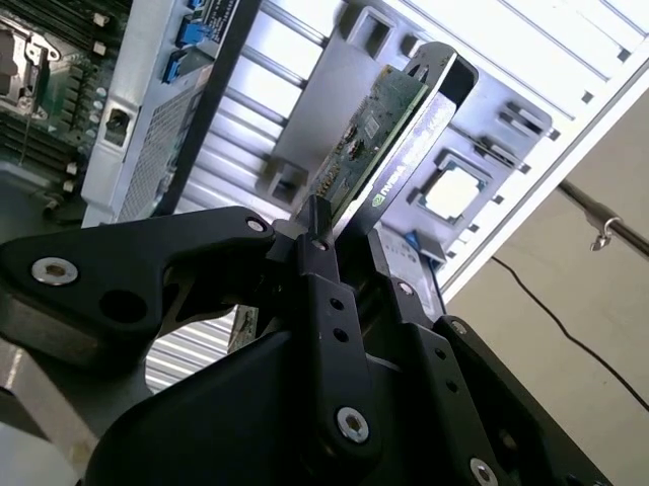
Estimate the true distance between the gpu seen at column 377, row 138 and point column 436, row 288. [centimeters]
26.6 cm

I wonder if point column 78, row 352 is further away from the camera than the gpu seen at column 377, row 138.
no

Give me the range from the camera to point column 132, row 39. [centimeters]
18.9 cm

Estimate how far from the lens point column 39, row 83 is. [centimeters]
33.8 cm

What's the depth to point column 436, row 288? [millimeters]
380 mm

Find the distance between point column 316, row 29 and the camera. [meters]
0.338 m

